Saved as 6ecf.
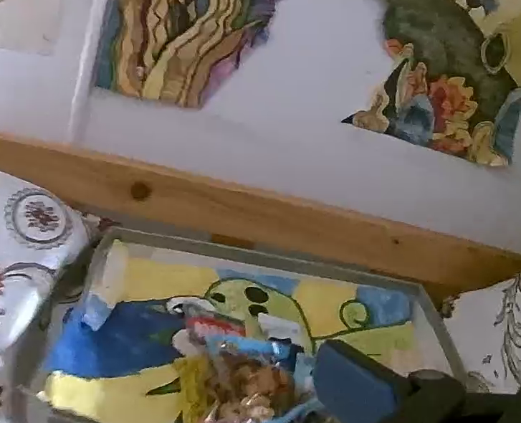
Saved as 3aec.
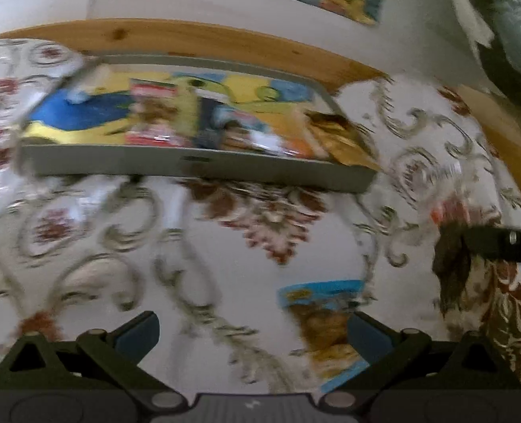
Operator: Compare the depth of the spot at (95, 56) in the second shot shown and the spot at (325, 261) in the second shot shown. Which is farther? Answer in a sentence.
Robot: Seen from the camera, of the spot at (95, 56) in the second shot shown and the spot at (325, 261) in the second shot shown the further one is the spot at (95, 56) in the second shot shown.
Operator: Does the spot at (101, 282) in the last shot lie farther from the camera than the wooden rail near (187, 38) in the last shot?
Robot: no
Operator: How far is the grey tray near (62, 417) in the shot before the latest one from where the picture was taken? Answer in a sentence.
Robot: The depth at the grey tray near (62, 417) in the shot before the latest one is 31 cm.
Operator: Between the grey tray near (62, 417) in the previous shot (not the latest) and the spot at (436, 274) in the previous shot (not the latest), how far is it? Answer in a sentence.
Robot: The Euclidean distance from the spot at (436, 274) in the previous shot (not the latest) to the grey tray near (62, 417) in the previous shot (not the latest) measures 44 cm.
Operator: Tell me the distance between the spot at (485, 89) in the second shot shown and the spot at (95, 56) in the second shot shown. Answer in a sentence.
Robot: Going straight from the spot at (485, 89) in the second shot shown to the spot at (95, 56) in the second shot shown covers 73 cm.
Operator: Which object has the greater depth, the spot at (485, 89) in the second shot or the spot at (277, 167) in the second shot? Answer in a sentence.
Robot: Between the spot at (485, 89) in the second shot and the spot at (277, 167) in the second shot, the one lying at greater depth is the spot at (485, 89) in the second shot.
